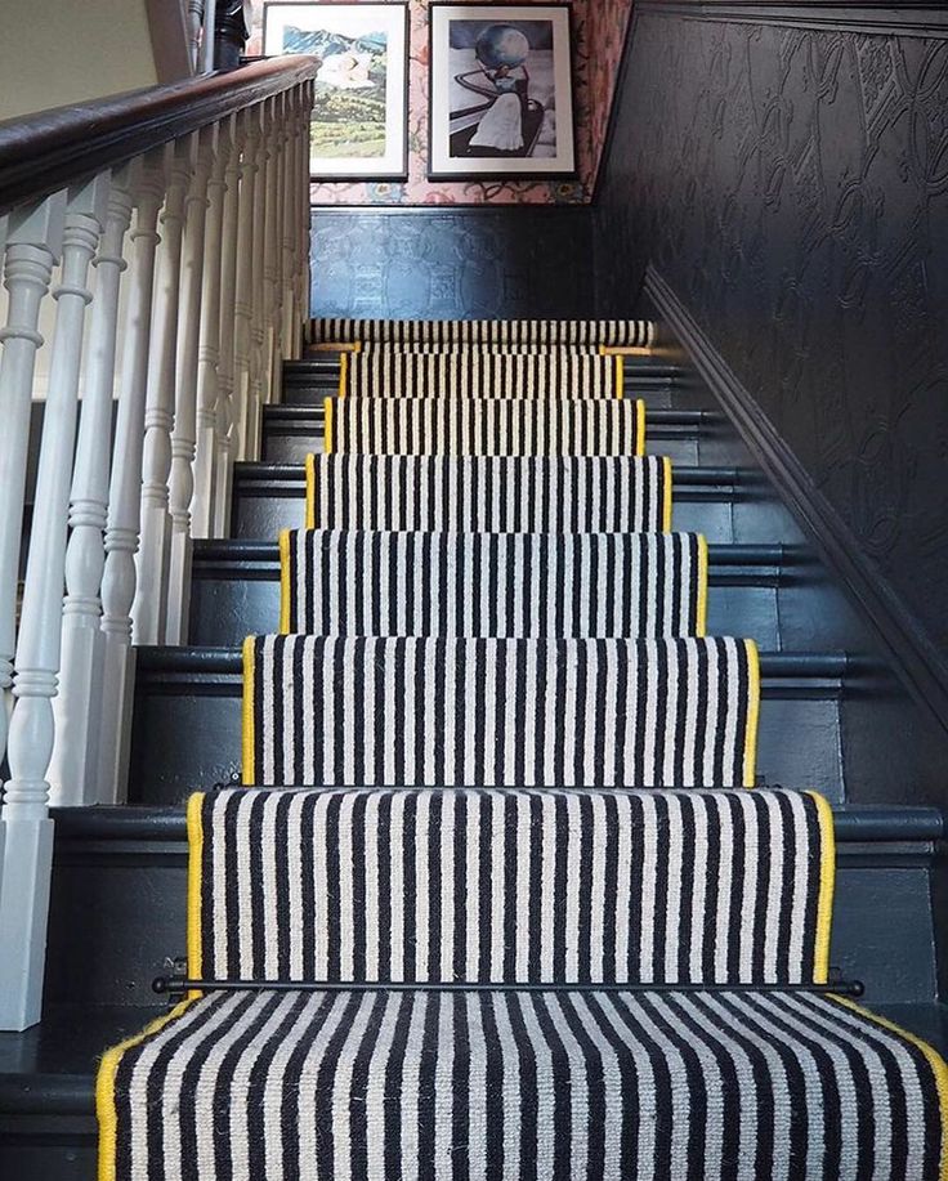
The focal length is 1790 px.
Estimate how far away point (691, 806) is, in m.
1.787
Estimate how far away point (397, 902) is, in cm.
177.3
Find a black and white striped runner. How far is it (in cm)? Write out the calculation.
Position in the image: (510, 886)
Edge pixels: (201, 886), (824, 886)
Size in pixels = 824 - 201 = 623 px
Real size ≈ 61.9 cm
Distance from the camera = focal length * real size / size in pixels = 1790 * 61.9 / 623 = 177.9 cm
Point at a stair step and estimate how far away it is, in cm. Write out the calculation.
Position in the image: (217, 684)
Edge pixels: (134, 720), (835, 720)
Size in pixels = 835 - 134 = 701 px
Real size ≈ 81.3 cm
Distance from the camera = focal length * real size / size in pixels = 1790 * 81.3 / 701 = 207.6 cm
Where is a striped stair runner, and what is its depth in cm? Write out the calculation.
Position in the image: (499, 712)
Edge pixels: (244, 712), (754, 712)
Size in pixels = 754 - 244 = 510 px
Real size ≈ 57.9 cm
Distance from the camera = focal length * real size / size in pixels = 1790 * 57.9 / 510 = 203.2 cm
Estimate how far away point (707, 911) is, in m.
1.786
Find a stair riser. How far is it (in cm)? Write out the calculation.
Position in the image: (150, 918)
Edge pixels: (53, 918), (929, 918)
Size in pixels = 929 - 53 = 876 px
Real size ≈ 87.3 cm
Distance from the camera = focal length * real size / size in pixels = 1790 * 87.3 / 876 = 178.4 cm
